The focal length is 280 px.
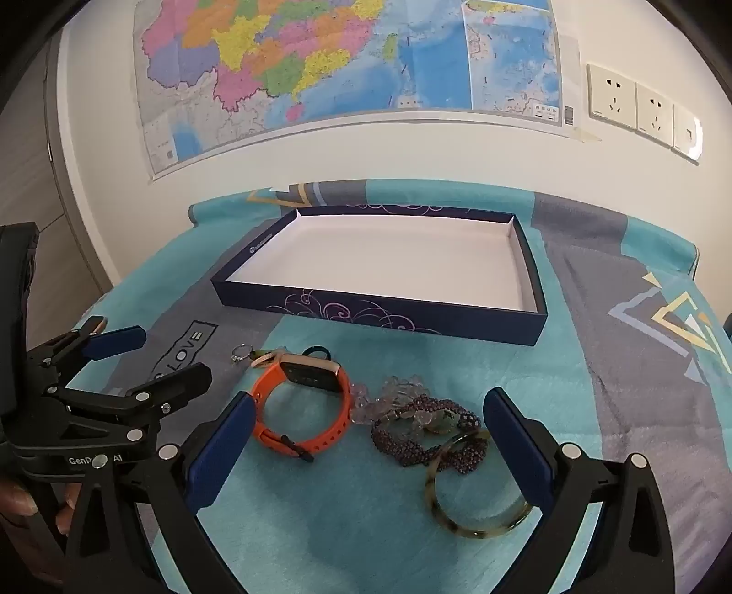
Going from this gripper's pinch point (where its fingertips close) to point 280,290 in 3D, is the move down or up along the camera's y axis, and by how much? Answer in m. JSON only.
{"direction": "up", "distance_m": 0.057}

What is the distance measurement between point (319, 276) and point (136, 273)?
1.293ft

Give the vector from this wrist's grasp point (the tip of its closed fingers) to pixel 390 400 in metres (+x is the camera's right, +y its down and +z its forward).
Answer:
(0.011, 0.011, 0.022)

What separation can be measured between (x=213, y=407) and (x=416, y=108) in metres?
0.429

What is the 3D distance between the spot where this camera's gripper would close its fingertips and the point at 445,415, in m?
0.048

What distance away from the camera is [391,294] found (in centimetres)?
24.8

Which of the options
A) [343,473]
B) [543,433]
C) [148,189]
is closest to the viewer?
[543,433]

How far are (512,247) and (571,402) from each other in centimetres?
19.9

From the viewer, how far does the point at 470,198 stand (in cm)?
35.9

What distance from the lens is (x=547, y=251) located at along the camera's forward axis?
0.277m

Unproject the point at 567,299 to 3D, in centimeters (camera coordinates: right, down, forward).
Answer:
(18.7, -1.5, 21.5)

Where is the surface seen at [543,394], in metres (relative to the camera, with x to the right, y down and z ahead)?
(0.114, 0.051, 0.152)

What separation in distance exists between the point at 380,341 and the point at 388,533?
0.134 metres

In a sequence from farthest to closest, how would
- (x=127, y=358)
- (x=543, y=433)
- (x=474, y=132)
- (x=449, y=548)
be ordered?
(x=474, y=132) → (x=127, y=358) → (x=449, y=548) → (x=543, y=433)

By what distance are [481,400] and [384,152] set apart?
374 mm

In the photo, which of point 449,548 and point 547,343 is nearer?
point 449,548

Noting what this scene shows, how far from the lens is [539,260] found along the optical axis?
0.869 ft

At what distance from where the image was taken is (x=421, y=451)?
0.451 feet

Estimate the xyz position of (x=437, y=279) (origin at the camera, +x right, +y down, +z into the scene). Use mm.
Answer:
(65, -33, 256)

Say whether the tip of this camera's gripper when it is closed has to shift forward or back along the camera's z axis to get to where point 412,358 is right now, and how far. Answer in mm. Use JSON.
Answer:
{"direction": "forward", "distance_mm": 62}

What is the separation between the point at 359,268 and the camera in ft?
0.933

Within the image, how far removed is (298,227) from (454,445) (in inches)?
13.56

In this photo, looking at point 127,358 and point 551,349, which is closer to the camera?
point 551,349

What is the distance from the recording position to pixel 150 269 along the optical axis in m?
0.382

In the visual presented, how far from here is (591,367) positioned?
0.517ft

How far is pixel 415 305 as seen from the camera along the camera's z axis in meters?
0.192

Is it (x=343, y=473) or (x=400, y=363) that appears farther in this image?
(x=400, y=363)
